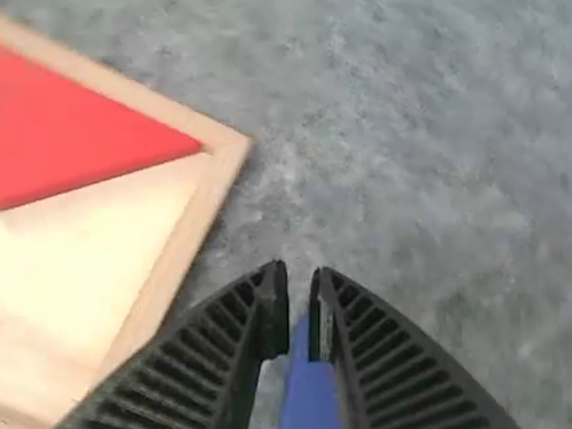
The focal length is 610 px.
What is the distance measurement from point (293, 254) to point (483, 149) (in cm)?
8.7

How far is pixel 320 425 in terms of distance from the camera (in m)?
0.195

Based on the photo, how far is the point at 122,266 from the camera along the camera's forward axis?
20.2 cm

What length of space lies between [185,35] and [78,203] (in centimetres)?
7.3

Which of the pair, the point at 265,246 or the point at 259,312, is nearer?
the point at 259,312

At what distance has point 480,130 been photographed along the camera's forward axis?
23.6 cm

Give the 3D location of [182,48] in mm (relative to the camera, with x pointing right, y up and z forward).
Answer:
(-38, 61, 224)

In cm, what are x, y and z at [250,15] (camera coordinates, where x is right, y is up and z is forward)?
(-1.4, 7.7, 23.2)

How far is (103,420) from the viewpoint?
8.8 centimetres

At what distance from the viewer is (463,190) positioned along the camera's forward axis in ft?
0.749

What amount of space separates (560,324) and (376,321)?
0.134 meters

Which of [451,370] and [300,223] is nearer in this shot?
[451,370]

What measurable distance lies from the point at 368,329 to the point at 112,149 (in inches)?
4.80

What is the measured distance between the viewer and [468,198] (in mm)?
228

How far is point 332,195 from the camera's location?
219mm

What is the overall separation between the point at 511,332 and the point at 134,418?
0.163 metres

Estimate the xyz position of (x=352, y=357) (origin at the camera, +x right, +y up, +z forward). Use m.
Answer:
(0.011, -0.025, 0.106)

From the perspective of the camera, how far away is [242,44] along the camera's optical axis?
0.749 ft

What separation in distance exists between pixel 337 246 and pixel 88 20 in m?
0.121

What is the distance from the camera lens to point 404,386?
96mm

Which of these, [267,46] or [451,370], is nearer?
[451,370]
